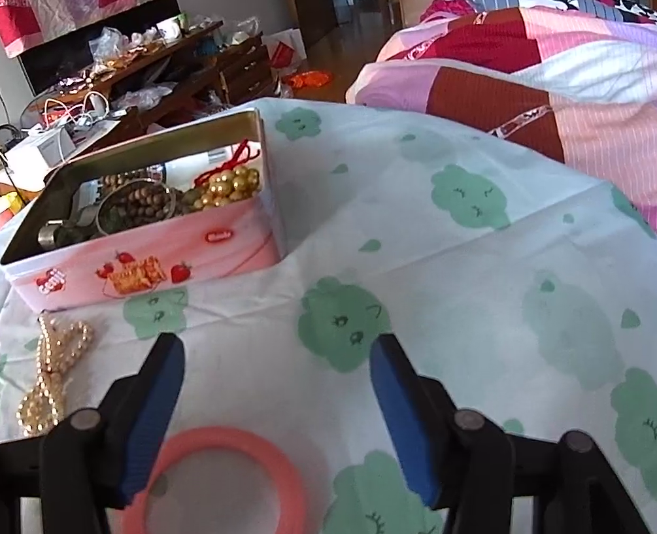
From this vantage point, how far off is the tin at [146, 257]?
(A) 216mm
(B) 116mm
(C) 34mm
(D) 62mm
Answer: (A) 216mm
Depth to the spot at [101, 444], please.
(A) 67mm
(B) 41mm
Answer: (A) 67mm
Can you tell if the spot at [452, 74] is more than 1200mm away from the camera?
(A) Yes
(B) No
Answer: (B) No
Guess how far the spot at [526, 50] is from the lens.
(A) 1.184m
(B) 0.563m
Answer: (B) 0.563m
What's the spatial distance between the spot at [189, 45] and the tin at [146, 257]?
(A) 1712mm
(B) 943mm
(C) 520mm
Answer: (A) 1712mm
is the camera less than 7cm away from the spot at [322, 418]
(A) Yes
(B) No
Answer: (B) No
